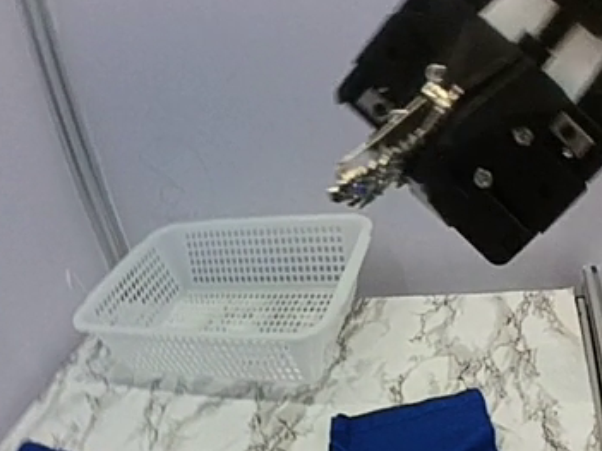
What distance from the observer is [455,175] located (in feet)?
0.64

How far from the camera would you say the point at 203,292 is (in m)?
0.88

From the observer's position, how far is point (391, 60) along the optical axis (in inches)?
8.67

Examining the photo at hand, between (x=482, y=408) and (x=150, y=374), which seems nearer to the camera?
(x=482, y=408)

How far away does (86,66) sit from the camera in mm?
801

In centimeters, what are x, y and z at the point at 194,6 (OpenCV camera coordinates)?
(-13.9, -28.6, 71.0)

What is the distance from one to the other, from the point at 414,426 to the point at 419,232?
290 mm

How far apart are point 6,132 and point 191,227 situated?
30.9 centimetres

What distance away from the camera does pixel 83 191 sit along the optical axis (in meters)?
0.88

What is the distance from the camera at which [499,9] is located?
0.692ft

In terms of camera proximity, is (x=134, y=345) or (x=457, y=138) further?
(x=134, y=345)

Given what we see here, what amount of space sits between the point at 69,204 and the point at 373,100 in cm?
73.7

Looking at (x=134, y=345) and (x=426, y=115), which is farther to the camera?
(x=134, y=345)

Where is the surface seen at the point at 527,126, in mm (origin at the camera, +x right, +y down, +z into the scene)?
(73, -32, 176)

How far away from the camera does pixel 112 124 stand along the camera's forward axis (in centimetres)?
83.9

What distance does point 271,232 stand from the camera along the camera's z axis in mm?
816
